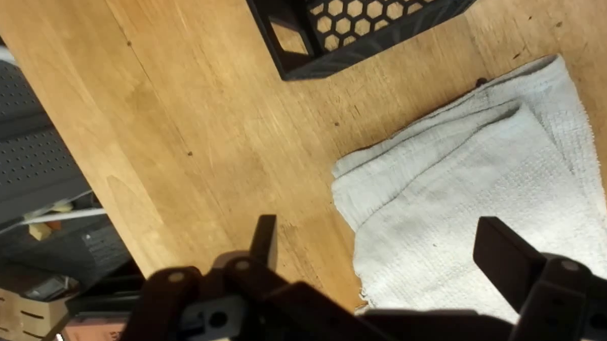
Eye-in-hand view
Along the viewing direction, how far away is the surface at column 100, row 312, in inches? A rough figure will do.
41 in
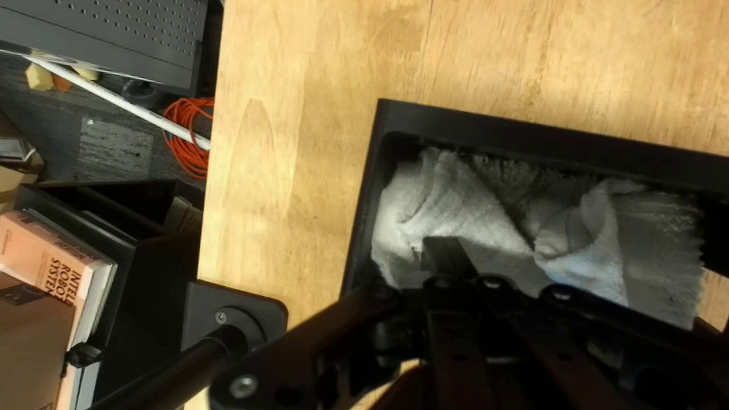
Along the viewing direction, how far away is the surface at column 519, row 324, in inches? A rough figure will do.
4 in
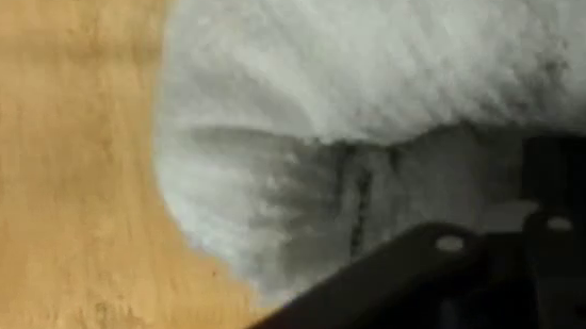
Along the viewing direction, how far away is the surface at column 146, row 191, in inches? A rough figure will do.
12 in
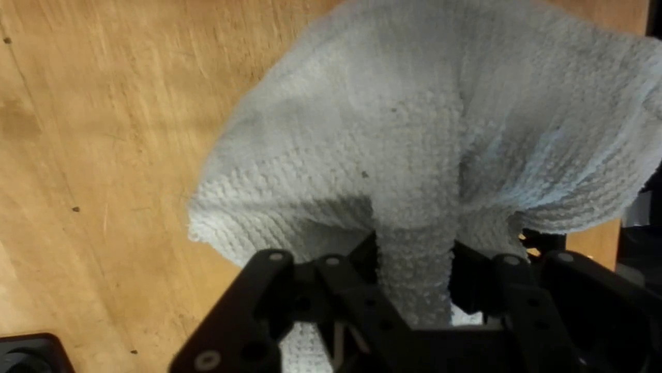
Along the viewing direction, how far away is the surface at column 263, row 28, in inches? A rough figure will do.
11 in
